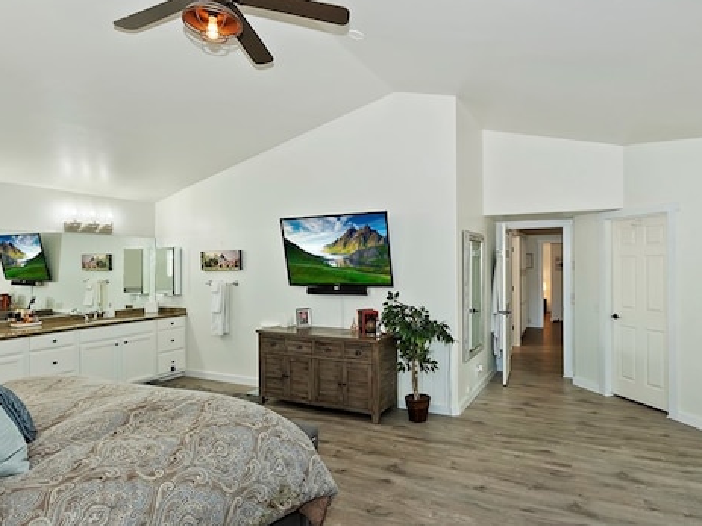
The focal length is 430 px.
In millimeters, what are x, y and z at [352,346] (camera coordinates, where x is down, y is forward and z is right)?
(810, 4185, 38)

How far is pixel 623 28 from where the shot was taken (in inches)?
86.6

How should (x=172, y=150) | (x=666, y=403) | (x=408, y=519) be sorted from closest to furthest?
(x=408, y=519) → (x=666, y=403) → (x=172, y=150)

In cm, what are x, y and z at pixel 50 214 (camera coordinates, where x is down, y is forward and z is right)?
(-56, 537, -339)

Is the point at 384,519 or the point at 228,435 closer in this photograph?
the point at 228,435

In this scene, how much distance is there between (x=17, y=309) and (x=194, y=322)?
1789 millimetres

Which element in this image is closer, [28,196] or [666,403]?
[666,403]

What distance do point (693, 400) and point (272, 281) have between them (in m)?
4.63

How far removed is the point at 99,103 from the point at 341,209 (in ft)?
7.60

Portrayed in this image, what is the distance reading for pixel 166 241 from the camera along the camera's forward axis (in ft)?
20.6

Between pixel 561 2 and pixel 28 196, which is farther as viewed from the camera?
pixel 28 196

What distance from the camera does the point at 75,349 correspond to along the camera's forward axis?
16.4ft

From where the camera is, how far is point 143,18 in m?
2.22

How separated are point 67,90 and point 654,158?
17.0ft

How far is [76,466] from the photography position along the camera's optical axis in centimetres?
163

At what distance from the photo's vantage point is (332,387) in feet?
14.2

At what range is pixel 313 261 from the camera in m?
4.93

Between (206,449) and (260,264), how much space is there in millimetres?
3790

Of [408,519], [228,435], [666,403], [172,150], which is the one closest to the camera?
[228,435]

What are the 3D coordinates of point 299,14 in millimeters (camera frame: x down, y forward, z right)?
(-1223, 2128, -240)

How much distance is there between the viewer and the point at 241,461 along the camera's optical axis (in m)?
1.82

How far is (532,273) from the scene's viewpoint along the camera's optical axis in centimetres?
968

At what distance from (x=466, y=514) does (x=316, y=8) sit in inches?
115
